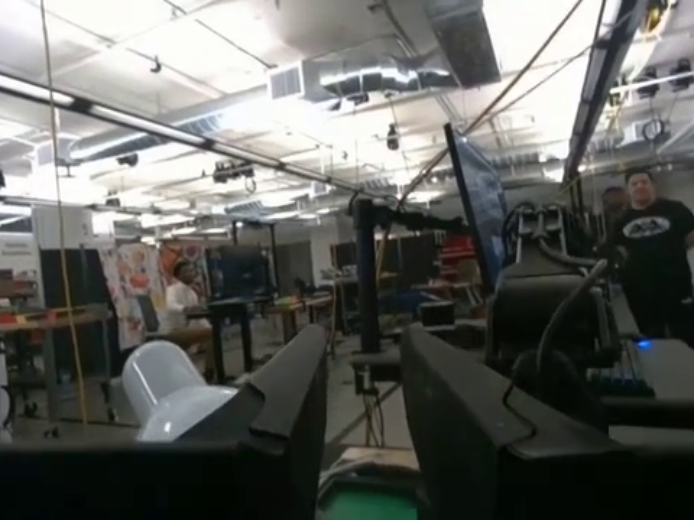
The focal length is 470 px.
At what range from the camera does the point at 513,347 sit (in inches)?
13.40

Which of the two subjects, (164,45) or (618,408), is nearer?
(618,408)

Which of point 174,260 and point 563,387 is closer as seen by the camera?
point 563,387

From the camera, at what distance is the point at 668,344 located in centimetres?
131.1

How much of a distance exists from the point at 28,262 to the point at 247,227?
7.710 ft

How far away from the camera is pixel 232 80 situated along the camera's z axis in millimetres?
4064

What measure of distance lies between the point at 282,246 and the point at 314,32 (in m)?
2.515

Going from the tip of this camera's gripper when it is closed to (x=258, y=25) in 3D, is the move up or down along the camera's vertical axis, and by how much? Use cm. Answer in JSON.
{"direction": "up", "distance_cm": 175.9}

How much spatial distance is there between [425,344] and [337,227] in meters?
5.518

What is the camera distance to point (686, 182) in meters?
5.241

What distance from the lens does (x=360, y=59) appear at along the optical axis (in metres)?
3.725

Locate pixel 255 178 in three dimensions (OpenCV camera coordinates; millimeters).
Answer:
(-1102, -972, 5538)

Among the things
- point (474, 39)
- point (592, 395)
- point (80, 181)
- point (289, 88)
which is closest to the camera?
point (592, 395)

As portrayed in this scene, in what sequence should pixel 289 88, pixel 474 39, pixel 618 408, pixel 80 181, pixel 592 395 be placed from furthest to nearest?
1. pixel 80 181
2. pixel 289 88
3. pixel 474 39
4. pixel 618 408
5. pixel 592 395

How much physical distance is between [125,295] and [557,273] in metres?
5.306

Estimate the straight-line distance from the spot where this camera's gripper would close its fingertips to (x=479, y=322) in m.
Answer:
1.241

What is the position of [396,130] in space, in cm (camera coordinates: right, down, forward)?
(57.9, -152.9, 558.9)

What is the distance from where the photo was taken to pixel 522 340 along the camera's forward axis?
1.118 feet

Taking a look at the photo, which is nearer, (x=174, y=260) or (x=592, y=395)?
(x=592, y=395)

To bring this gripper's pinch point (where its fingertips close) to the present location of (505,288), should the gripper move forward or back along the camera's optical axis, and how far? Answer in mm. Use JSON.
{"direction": "forward", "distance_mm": 244}

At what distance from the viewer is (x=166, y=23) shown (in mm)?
3286

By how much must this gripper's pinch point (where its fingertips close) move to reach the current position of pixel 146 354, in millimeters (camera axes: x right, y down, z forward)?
(-163, 55, 252)

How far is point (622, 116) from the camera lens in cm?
530.8

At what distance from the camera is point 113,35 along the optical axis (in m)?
3.314

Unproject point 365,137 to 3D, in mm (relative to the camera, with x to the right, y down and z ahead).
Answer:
(205, -1458, 5629)

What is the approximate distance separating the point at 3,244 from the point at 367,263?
16.546ft

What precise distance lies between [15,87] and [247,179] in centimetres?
294.2
